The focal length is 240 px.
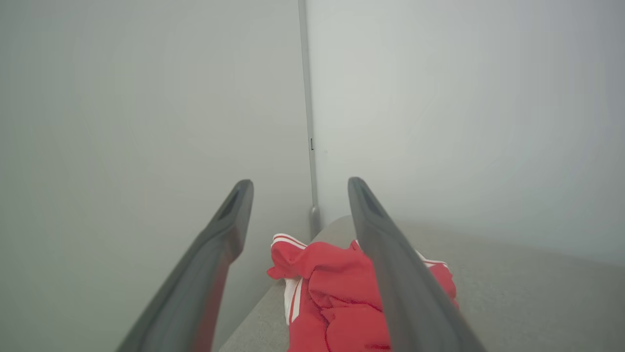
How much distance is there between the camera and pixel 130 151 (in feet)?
1.08

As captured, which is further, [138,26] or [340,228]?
[340,228]

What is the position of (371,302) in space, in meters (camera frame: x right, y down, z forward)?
(0.060, 0.134, 0.235)

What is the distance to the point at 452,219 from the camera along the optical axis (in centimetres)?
61.2

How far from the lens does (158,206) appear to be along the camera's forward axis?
14.84 inches

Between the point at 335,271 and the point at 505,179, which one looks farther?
the point at 505,179

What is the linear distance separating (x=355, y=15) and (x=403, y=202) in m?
0.50

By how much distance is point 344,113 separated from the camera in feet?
2.22

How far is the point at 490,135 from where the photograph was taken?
513 millimetres

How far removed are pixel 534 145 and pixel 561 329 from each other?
1.234ft

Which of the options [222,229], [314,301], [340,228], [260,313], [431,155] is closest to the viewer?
[222,229]

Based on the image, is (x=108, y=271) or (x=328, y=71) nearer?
(x=108, y=271)

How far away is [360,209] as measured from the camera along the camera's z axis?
8.6 cm

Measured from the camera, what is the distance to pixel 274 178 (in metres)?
0.61

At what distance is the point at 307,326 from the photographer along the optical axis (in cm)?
24.2

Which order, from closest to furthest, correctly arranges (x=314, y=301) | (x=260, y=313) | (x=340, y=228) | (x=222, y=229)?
(x=222, y=229) → (x=314, y=301) → (x=260, y=313) → (x=340, y=228)

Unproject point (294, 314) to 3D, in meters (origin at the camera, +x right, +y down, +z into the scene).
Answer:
(-0.019, 0.165, 0.266)

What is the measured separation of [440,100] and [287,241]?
46.5cm

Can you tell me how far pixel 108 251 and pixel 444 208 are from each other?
2.275ft

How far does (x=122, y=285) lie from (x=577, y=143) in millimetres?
839

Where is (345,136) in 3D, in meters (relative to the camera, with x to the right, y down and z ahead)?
(0.101, -0.091, 0.699)

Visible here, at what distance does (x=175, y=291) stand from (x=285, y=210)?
62.7 cm

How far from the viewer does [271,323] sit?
0.30 metres
